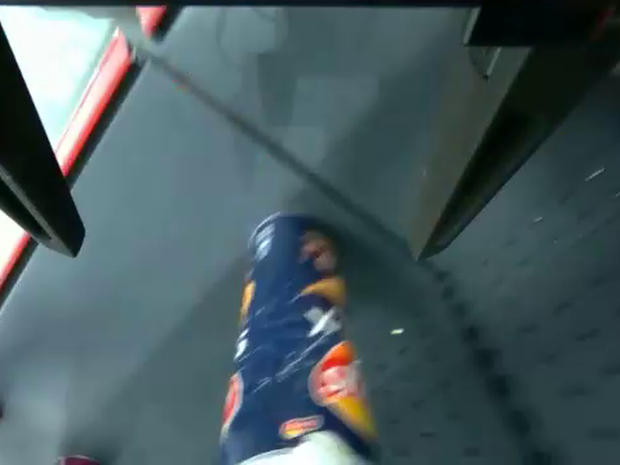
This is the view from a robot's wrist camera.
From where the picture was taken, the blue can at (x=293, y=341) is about 21 centimetres away.
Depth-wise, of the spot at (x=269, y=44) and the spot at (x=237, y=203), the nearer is the spot at (x=269, y=44).
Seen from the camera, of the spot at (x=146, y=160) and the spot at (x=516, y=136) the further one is the spot at (x=146, y=160).
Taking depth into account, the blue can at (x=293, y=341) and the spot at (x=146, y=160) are 17 centimetres apart.
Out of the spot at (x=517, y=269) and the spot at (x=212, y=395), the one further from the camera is the spot at (x=212, y=395).
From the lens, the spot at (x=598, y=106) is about 30 centimetres away.
